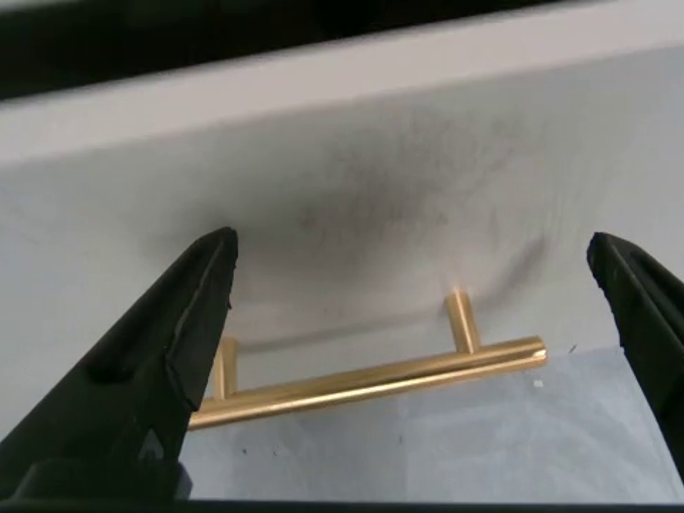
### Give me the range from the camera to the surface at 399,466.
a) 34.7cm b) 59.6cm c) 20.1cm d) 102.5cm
b

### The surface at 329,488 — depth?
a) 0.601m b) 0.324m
a

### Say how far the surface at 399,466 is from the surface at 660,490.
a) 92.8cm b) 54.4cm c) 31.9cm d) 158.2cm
c

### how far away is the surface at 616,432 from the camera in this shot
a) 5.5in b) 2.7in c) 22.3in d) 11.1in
c

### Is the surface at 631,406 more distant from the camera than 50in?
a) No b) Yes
a

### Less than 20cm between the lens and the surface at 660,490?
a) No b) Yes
a

